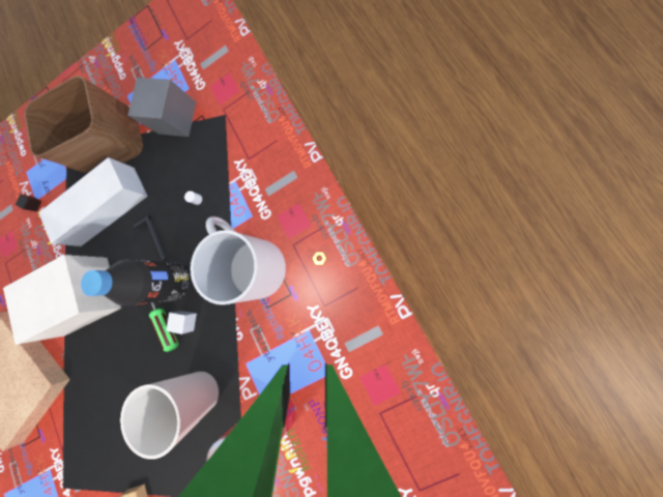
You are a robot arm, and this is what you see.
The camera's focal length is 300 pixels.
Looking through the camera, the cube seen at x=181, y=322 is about 0.447 metres away.
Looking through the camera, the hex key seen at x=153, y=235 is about 0.497 metres away.
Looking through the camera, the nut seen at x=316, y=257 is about 0.433 metres away.
